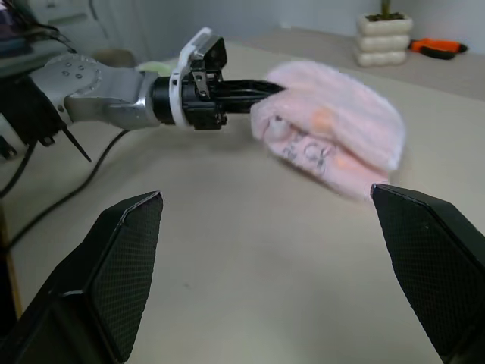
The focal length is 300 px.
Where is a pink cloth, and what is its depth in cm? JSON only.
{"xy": [327, 124], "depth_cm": 29.1}
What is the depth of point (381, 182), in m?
0.30
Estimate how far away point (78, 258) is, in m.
0.06
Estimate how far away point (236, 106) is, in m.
0.31
